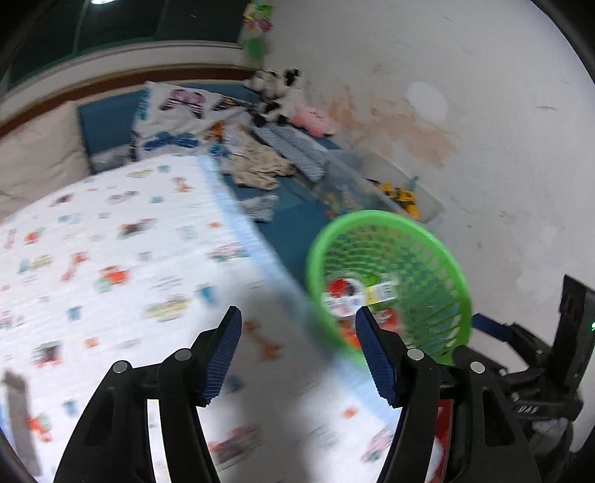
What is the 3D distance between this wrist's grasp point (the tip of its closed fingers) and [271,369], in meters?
0.105

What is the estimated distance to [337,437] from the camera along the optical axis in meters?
0.163

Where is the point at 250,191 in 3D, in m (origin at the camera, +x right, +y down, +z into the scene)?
(-0.185, -0.246, 0.878)

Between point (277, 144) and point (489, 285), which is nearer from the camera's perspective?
point (489, 285)

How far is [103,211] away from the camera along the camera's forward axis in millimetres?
255

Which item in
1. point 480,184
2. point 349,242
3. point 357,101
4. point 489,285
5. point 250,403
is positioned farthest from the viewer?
point 357,101

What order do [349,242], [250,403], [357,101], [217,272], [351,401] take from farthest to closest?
[357,101] > [349,242] > [217,272] > [351,401] > [250,403]

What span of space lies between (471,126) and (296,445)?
0.980 metres

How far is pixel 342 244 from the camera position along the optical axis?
0.363m

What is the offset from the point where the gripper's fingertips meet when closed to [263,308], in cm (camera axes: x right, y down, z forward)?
(-3.5, 2.5, 10.9)

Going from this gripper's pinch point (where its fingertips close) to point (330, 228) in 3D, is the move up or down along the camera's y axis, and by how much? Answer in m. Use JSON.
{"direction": "up", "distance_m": 0.069}

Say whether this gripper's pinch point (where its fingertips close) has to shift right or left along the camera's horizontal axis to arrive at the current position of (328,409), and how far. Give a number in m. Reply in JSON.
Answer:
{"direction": "right", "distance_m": 0.031}

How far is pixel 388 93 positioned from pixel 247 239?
0.918 m

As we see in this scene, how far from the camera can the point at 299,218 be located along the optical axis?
845 millimetres

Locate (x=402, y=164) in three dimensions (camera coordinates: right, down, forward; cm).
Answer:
(44.3, -37.4, 83.7)

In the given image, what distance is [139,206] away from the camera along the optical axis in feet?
0.931

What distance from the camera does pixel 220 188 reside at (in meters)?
0.359

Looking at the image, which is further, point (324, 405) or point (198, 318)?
point (198, 318)

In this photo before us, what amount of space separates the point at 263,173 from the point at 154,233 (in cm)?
75.3

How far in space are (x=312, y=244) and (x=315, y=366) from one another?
0.577m

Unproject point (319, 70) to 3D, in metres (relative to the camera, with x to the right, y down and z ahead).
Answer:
(0.122, -0.967, 0.925)

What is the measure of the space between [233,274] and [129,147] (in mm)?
967

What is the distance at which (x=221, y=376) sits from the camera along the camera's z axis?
78 millimetres

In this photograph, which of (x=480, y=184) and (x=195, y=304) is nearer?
(x=195, y=304)

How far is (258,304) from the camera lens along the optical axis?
0.792 feet

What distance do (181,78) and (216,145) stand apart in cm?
61.5

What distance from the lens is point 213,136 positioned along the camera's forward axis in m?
0.887
